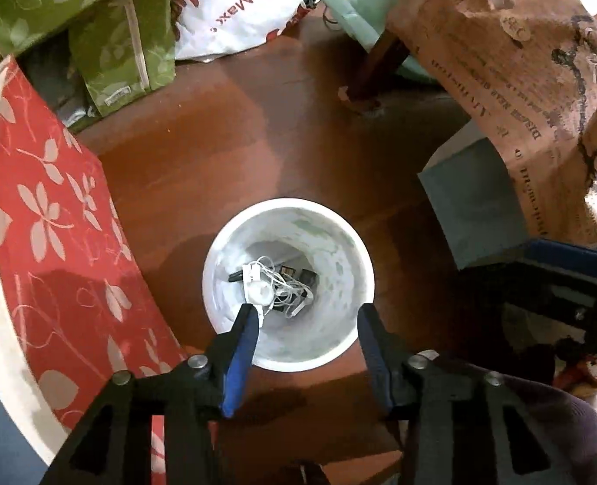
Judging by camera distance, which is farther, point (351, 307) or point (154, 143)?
point (154, 143)

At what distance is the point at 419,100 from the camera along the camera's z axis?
60.0 cm

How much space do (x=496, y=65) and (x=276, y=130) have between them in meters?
0.409

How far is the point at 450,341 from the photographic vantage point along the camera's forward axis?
0.508 m

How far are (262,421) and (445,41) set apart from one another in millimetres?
678

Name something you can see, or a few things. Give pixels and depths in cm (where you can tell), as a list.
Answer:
- red flowered box (61, 233)
- wooden floor (204, 167): 45.6 cm
- white bin (287, 285): 43.7 cm

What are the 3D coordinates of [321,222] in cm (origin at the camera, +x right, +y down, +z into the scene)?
(2.7, -2.3, 31.1)

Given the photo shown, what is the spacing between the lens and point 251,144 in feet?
1.580

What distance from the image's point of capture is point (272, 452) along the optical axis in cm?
40.2

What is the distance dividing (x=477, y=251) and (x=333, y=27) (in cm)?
72.1

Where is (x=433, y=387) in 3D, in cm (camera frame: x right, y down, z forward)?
(3.8, 4.1, 6.0)

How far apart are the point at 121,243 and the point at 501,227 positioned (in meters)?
0.672

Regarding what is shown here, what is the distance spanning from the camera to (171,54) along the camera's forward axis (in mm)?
405

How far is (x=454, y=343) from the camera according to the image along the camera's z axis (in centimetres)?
51.1

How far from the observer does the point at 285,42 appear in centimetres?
54.5

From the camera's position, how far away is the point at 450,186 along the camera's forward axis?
1.590 ft

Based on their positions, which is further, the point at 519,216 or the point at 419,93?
the point at 419,93

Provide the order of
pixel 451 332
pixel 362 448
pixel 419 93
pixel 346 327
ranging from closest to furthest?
pixel 346 327 → pixel 362 448 → pixel 451 332 → pixel 419 93
